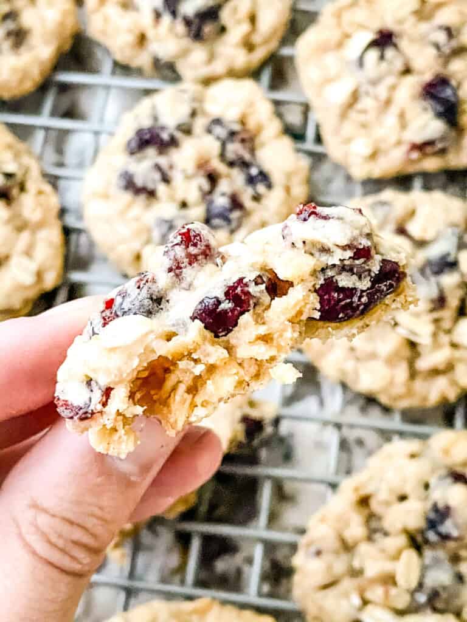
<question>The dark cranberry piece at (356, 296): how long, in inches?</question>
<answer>0.6 inches</answer>
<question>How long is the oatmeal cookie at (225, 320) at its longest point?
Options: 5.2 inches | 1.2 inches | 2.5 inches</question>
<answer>2.5 inches</answer>
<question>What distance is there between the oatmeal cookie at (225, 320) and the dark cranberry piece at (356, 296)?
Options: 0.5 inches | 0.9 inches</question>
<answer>0.9 inches</answer>
